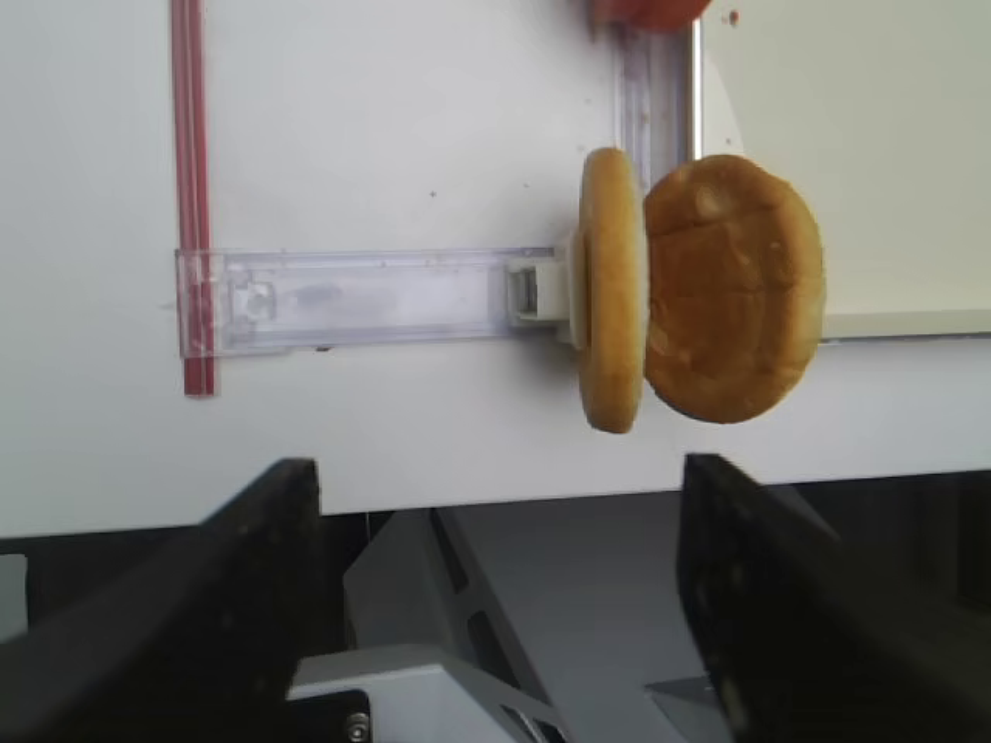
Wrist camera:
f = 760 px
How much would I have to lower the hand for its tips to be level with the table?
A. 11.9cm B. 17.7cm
B. 17.7cm
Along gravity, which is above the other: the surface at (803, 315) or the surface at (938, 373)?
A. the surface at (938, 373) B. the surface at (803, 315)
B. the surface at (803, 315)
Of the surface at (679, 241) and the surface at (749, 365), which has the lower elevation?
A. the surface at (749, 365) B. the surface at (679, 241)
B. the surface at (679, 241)
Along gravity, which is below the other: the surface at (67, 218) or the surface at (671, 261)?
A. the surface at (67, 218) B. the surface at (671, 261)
A. the surface at (67, 218)
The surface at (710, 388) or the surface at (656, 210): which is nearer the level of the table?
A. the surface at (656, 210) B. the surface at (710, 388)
A. the surface at (656, 210)
